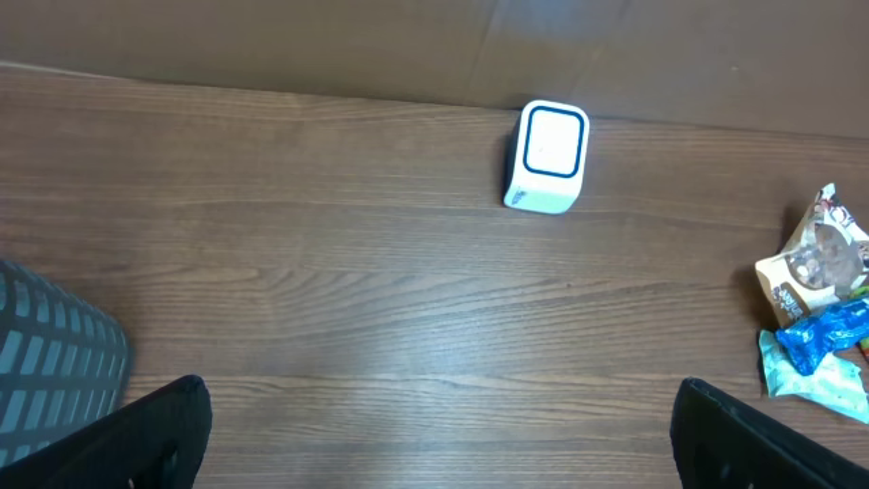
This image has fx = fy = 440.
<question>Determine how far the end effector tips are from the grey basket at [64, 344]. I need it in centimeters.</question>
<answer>37 centimeters</answer>
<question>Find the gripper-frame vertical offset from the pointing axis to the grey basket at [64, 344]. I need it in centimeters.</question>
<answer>down by 14 centimeters</answer>
